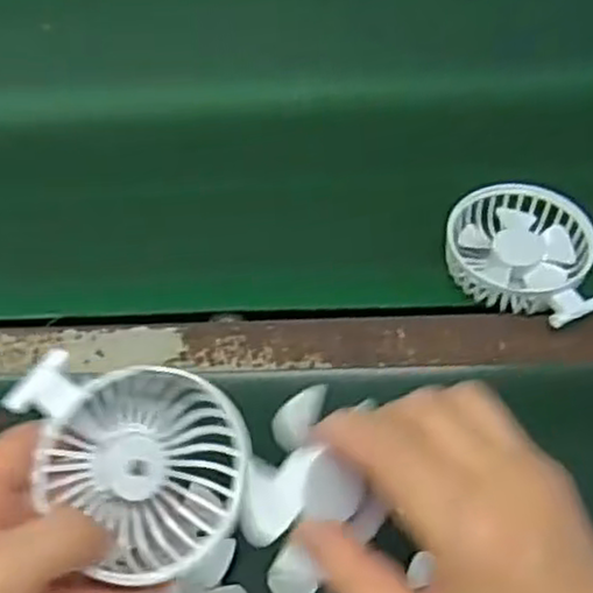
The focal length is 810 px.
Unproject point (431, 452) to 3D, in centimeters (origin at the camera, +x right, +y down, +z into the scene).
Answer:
(4.7, 5.4, 27.9)

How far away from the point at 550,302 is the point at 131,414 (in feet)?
0.912

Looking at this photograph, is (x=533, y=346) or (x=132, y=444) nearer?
(x=132, y=444)

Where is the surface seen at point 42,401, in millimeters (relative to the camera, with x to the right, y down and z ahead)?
(-101, 42, 319)

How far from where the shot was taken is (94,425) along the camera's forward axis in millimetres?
352

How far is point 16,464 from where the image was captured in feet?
1.057

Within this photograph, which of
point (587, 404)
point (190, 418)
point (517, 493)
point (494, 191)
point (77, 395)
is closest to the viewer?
point (517, 493)

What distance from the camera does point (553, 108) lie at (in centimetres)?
99.6

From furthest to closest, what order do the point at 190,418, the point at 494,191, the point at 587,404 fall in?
1. the point at 494,191
2. the point at 587,404
3. the point at 190,418

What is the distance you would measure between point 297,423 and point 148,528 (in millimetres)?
106

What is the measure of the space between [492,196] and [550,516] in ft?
1.089

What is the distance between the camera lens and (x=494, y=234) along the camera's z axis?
1.828ft

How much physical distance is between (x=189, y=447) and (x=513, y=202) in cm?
31.1

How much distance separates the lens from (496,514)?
0.262 m

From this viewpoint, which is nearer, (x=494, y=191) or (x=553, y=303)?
(x=553, y=303)

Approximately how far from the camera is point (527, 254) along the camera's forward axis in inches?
21.24

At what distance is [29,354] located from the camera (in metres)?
0.522

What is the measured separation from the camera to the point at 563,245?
0.546m

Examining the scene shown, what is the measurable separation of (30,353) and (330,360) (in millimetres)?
195

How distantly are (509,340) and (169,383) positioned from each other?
0.243m

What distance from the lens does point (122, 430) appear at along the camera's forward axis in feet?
1.158

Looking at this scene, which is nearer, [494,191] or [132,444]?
[132,444]

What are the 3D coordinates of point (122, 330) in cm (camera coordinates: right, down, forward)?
(-11.5, 2.2, 53.1)
